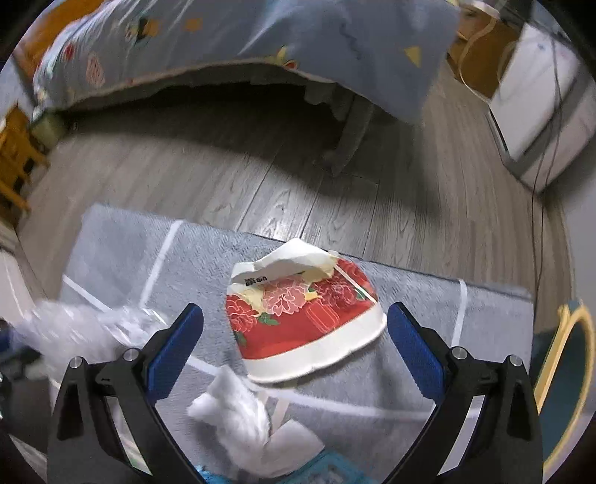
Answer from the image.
Q: Identify the one closer to the camera: point (149, 131) or point (396, 319).
A: point (396, 319)
Q: is there a crumpled white tissue here
True or false?
A: True.
Q: What depth would a depth sensor at the camera report for point (357, 249), in cm? Just the number.
A: 41.2
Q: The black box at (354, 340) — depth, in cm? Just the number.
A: No black box visible.
